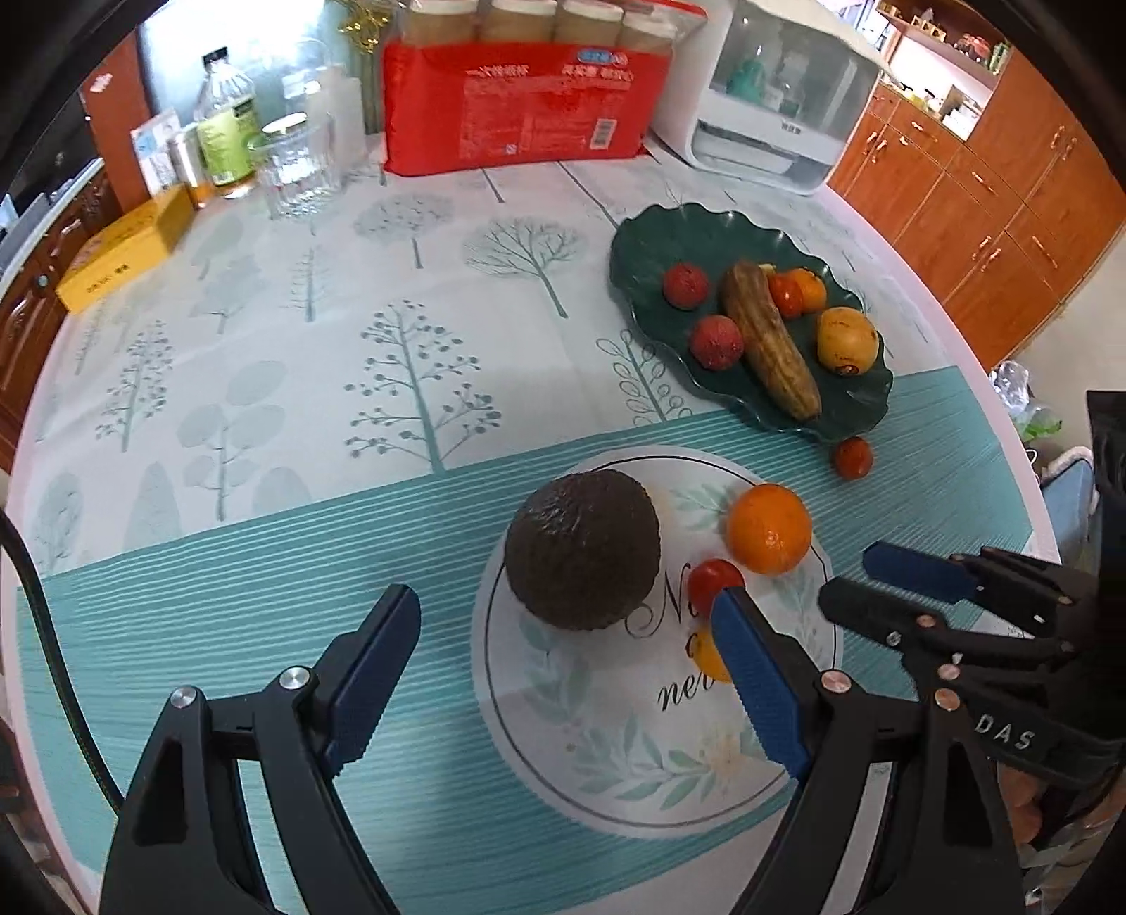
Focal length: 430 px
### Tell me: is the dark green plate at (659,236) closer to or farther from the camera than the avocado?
farther

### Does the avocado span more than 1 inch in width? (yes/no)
yes

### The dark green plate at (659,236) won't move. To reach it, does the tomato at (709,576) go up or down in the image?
up

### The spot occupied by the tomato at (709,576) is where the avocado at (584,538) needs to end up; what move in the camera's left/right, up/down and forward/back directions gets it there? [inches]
right 2.4 inches / down 1.0 inches / forward 1.5 inches

